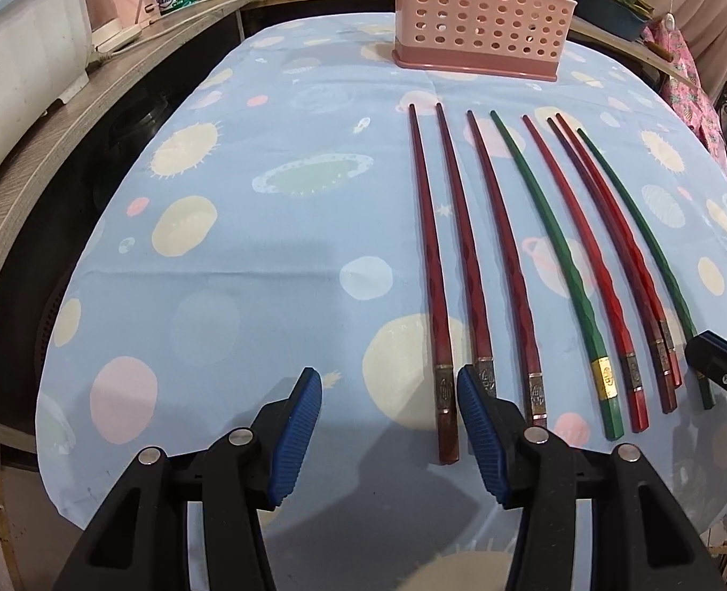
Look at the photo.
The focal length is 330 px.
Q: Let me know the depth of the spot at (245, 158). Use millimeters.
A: That's 203 millimeters.
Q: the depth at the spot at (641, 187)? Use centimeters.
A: I'd estimate 18.1 centimeters.
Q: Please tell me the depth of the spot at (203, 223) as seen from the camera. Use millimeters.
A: 177 millimeters or so.
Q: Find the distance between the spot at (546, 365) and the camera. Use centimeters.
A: That's 12.8 centimeters.
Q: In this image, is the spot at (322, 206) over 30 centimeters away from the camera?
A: no
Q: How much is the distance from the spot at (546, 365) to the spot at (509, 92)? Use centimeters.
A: It's about 25.1 centimeters.
